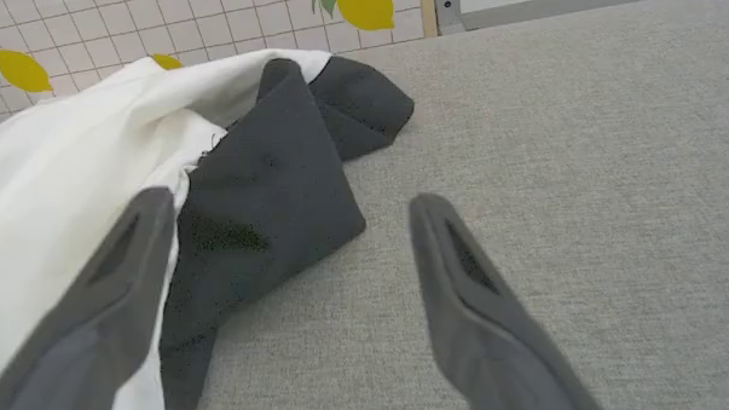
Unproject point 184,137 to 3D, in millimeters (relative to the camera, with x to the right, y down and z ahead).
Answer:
(-68, -25, 217)

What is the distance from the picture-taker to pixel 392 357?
20.6cm

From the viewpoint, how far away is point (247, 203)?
207 millimetres

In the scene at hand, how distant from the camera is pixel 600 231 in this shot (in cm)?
24.0

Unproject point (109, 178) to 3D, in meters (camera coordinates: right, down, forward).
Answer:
(-0.091, -0.009, 0.204)

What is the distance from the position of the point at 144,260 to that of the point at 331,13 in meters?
0.863

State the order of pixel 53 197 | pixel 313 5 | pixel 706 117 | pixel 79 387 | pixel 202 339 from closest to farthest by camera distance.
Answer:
pixel 79 387 → pixel 53 197 → pixel 202 339 → pixel 706 117 → pixel 313 5

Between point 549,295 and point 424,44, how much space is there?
225 millimetres

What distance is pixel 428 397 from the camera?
19.4cm

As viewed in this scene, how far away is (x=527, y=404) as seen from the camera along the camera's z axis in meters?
0.075

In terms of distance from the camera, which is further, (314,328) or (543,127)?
(543,127)

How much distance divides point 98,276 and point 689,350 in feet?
0.596

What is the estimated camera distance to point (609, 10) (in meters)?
0.406

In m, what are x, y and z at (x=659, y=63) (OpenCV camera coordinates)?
(0.153, -0.075, 0.332)

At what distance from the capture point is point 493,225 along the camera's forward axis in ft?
0.815

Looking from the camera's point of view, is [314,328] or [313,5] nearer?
[314,328]

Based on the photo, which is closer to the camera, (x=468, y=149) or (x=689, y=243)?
(x=689, y=243)

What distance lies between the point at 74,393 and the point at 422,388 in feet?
0.476

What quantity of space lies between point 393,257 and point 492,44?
0.199 metres

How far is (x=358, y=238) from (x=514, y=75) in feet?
0.500

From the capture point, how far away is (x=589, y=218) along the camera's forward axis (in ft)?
0.809

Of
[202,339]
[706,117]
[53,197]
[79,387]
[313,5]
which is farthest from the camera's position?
[313,5]

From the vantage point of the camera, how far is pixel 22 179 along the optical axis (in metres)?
0.193
